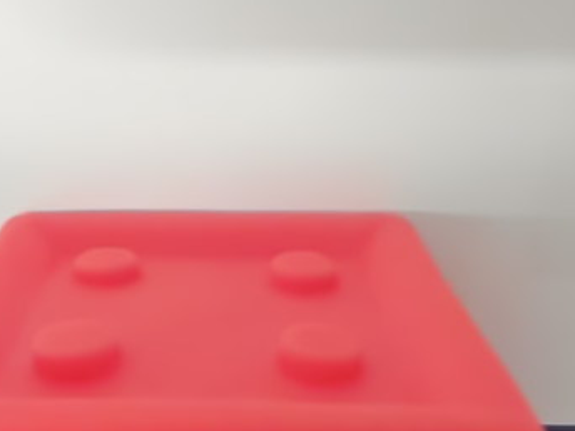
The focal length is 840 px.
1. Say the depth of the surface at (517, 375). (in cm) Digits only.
12.3
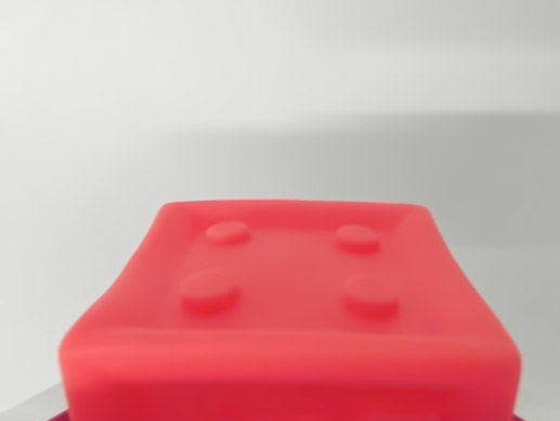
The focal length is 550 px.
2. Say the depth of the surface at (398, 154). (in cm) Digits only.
22.1
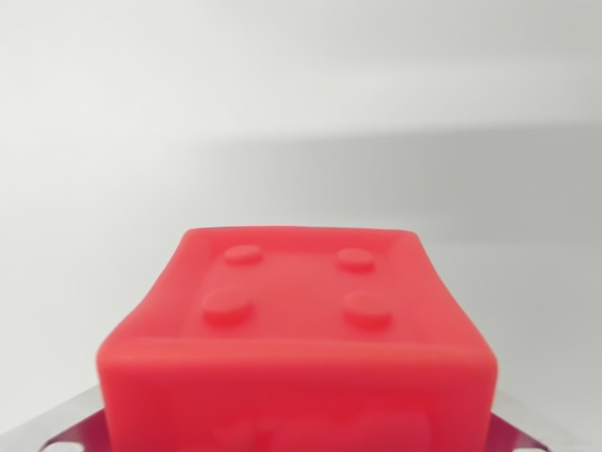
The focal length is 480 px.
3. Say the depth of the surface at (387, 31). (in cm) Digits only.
21.5
